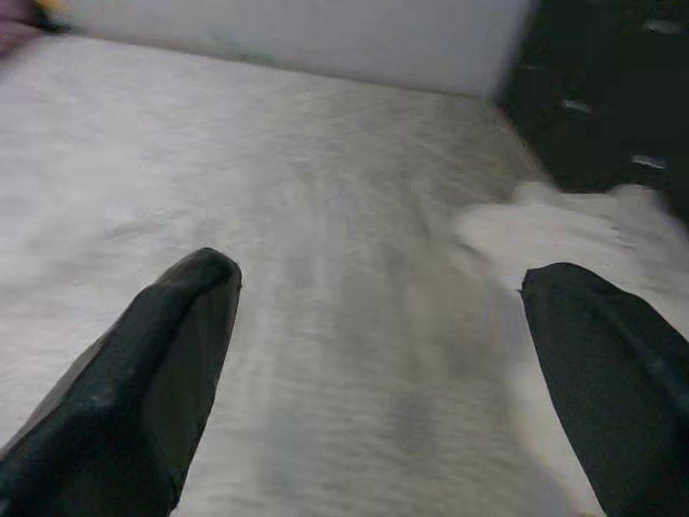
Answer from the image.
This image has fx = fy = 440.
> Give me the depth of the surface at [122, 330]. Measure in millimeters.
Around 65 millimeters
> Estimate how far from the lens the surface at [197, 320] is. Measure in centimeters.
Around 7.4 centimeters
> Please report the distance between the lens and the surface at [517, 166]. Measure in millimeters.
Around 1025 millimeters
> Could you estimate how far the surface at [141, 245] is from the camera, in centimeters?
Around 65.0 centimeters
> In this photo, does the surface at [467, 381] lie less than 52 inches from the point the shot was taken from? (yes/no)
Yes
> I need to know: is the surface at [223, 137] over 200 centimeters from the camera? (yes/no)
No
